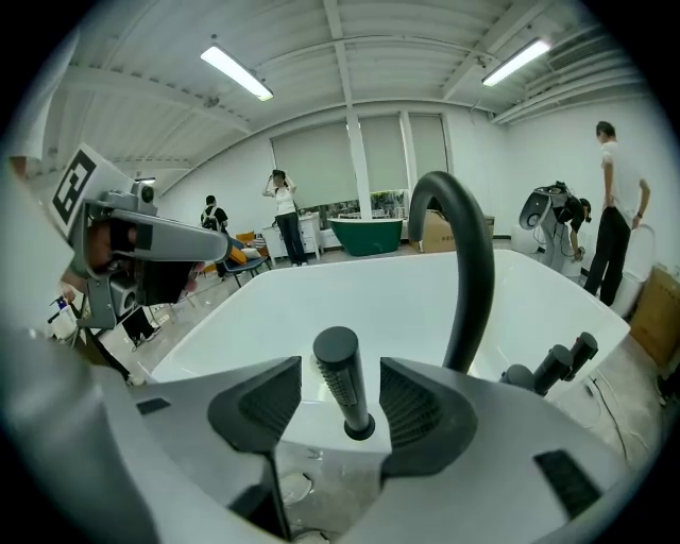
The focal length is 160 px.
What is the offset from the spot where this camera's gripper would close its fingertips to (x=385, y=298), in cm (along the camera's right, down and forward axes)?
(22.6, 5.2, 66.3)

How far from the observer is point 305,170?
8.770ft

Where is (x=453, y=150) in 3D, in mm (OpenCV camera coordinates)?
(2024, -2272, 2097)

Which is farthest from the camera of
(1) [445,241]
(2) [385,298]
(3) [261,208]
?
(3) [261,208]

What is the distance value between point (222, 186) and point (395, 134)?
11.913 feet

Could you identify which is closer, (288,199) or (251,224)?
(288,199)

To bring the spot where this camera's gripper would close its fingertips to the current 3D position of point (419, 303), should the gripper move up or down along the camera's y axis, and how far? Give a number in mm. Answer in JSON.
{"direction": "down", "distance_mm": 80}

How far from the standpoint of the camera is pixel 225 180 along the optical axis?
106.38 inches

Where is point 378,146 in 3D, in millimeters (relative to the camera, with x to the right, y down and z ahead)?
(687, -2343, 2385)

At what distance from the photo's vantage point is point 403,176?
259.4 centimetres

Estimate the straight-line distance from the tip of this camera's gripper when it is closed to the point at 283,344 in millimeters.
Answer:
831

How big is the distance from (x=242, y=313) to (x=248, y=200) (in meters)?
3.215

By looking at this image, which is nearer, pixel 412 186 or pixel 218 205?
pixel 412 186

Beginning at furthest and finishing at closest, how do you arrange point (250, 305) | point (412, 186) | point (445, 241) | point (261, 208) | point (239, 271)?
point (261, 208), point (412, 186), point (445, 241), point (239, 271), point (250, 305)

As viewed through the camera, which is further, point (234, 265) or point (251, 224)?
point (251, 224)

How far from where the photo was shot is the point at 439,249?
7.465ft

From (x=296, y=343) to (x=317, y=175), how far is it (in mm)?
2931

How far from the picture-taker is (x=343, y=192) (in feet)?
9.323

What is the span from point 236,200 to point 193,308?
7.561 ft

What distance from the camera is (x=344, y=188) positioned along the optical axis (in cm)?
280.6

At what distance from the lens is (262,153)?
2.468 metres

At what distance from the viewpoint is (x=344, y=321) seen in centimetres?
84.2

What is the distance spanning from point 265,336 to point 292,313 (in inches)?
7.66

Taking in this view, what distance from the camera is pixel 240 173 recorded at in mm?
2645

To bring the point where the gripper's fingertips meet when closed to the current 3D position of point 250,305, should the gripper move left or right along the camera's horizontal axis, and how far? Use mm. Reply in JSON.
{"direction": "left", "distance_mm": 406}

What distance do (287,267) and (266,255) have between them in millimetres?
811

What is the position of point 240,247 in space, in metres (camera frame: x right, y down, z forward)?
(-1.242, -0.370, 1.805)
